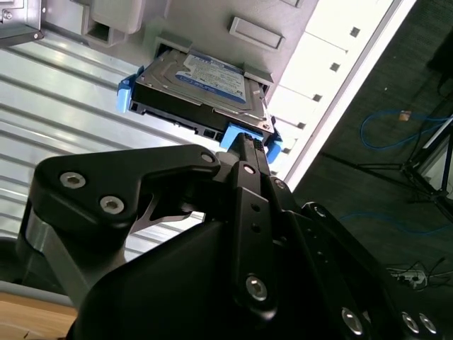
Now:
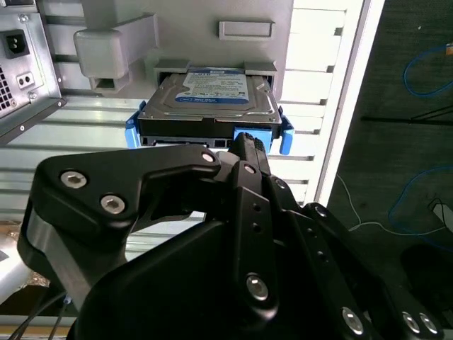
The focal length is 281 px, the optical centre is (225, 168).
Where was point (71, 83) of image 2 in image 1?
[56, 18]
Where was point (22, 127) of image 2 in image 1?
out of view
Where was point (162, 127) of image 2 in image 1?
[157, 98]
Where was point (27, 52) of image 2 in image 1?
out of view
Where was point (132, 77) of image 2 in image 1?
[127, 37]
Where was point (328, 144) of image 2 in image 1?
[293, 166]
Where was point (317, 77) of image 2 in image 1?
[303, 101]
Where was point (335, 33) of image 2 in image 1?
[331, 68]
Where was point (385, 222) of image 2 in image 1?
hidden
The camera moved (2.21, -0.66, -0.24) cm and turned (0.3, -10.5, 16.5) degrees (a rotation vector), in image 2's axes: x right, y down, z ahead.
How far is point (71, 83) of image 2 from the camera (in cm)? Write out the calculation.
In image 1: (56, 18)
Lens distortion: small
Corrected for the turn = (56, 18) rotated by (-0.3, 10.5, -16.5) degrees = (89, 76)
Disparity in x = 89 − 71 = 18 px
Pixels from centre = 89 − 225 = -136 px
Depth = (focal length × move right − pixels from centre × move ahead) / disparity = (281 × 2.21 − (-136) × (-0.24)) / 18 = (621.01 − 32.64) / 18 = 588.37 / 18 = 32.7 cm
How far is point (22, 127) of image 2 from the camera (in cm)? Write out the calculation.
In image 1: out of view, so can't triangulate
Depth by eye ≈ 27.3 cm
